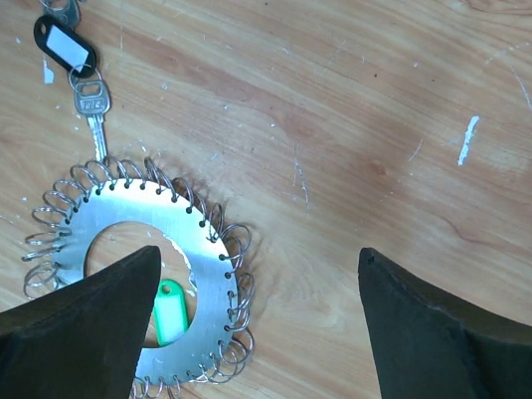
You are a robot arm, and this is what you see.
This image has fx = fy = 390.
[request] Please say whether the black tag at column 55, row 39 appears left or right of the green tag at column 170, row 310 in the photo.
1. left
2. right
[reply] 1. left
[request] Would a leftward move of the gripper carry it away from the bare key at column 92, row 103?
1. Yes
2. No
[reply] 2. No
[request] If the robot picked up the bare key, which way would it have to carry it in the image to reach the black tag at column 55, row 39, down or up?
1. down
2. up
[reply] 2. up
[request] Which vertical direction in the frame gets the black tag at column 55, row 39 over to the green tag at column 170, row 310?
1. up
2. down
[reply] 2. down
